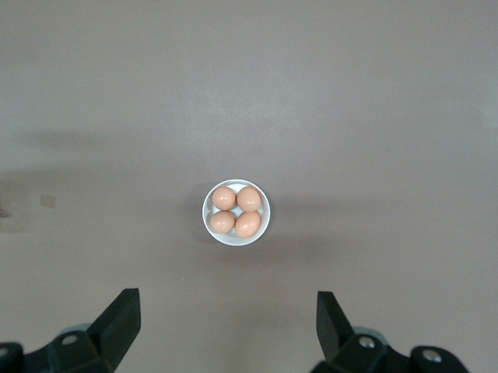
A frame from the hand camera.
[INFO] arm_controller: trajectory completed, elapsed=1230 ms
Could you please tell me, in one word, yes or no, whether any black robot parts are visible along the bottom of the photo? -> Yes
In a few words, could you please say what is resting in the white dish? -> Four brown eggs
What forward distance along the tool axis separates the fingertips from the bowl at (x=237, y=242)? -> 37.0 cm.
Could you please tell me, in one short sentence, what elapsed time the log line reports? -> The log line reports an elapsed time of 1230 ms.
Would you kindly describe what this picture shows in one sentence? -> A small white dish holding four brown eggs sits on a plain grey surface, with two dark gripper parts at the bottom of the view.
